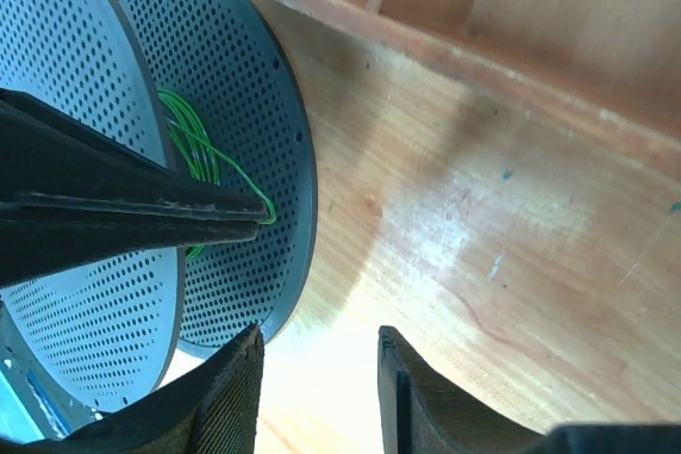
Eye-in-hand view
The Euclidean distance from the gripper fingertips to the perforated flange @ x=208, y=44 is 6 inches.
